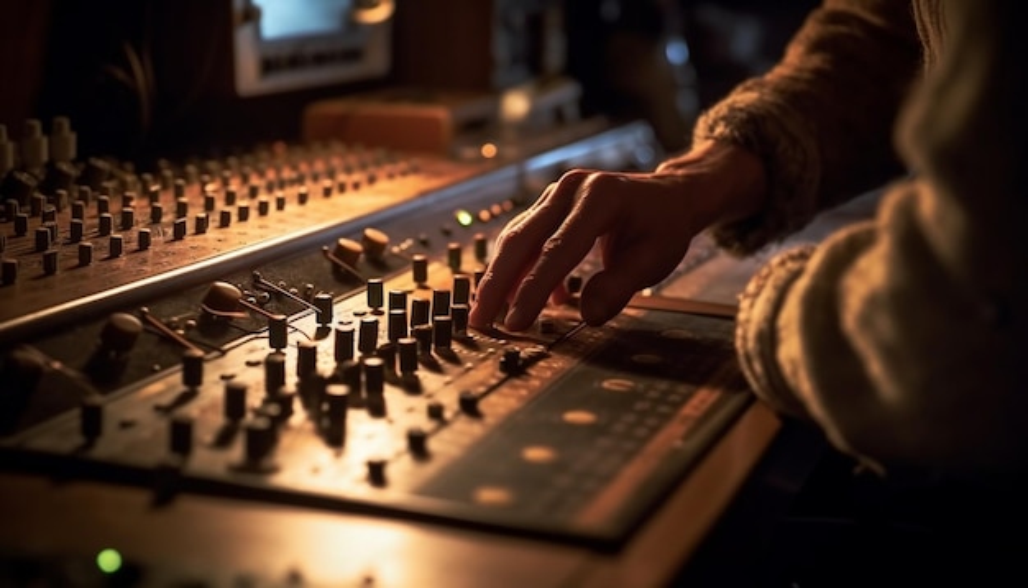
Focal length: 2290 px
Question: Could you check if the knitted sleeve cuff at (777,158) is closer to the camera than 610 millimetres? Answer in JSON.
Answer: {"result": false}

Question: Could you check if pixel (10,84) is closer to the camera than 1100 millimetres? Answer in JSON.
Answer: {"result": false}

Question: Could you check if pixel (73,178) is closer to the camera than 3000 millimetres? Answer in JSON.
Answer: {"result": true}

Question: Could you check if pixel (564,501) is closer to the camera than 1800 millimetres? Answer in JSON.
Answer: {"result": true}

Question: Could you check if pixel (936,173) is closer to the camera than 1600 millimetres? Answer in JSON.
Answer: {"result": true}

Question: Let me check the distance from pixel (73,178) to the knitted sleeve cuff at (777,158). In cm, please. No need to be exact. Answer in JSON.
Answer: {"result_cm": 45}

